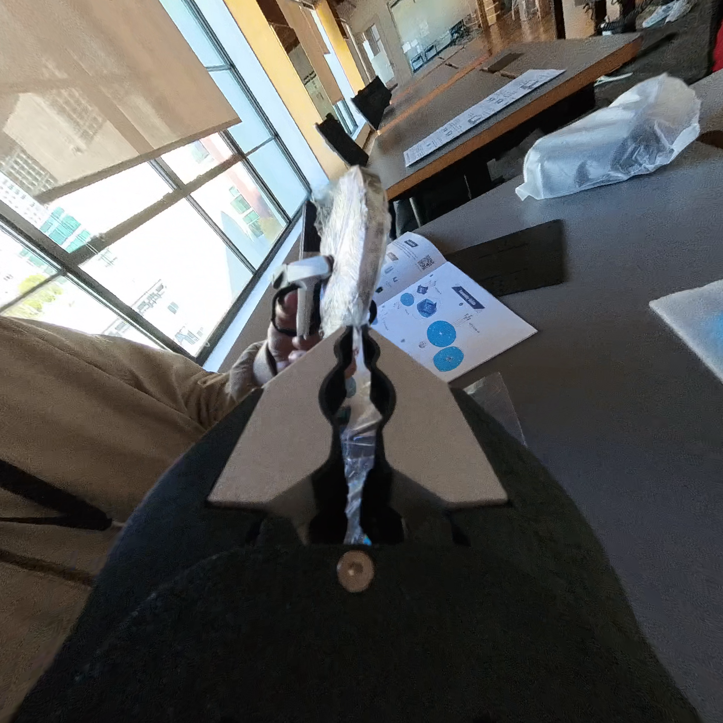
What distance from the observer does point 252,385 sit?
1.217 feet

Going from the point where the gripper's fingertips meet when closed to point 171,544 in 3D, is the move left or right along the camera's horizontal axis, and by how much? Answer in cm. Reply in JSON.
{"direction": "left", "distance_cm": 3.5}

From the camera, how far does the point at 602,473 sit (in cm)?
19.5

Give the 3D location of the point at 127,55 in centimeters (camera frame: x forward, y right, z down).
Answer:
(206.3, -158.9, -207.8)

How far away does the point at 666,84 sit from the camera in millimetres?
334

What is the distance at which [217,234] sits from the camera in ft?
8.724

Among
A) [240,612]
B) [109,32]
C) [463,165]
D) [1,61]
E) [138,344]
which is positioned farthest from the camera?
[109,32]

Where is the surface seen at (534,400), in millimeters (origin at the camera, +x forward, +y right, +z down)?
(250, 143, 32)

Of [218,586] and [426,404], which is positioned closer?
[218,586]

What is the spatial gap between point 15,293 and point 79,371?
175.7 centimetres

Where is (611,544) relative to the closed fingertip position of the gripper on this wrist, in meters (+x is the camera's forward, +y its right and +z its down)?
(0.019, 0.142, 0.119)

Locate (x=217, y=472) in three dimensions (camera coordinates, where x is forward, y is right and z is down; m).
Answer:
(0.070, -0.033, 0.025)

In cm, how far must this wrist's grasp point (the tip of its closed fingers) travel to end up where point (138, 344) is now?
41.9

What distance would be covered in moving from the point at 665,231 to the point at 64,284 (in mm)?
2288

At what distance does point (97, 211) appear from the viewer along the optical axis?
1.818 metres

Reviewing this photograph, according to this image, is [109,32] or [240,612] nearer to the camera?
[240,612]

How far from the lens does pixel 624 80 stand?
91.00 inches

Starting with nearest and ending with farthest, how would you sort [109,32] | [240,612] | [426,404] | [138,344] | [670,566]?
1. [240,612]
2. [426,404]
3. [670,566]
4. [138,344]
5. [109,32]

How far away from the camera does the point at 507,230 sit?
0.434 meters

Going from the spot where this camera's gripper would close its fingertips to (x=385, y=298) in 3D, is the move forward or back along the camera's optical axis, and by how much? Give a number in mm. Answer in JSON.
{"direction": "forward", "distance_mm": 327}

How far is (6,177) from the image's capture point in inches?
52.44

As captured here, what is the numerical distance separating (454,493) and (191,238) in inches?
114.06

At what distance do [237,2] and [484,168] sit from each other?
446.0 cm

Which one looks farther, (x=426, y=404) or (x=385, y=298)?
(x=385, y=298)

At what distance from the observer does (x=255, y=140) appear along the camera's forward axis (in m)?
3.685

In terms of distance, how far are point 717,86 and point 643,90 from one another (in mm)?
159

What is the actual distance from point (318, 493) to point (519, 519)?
0.042m
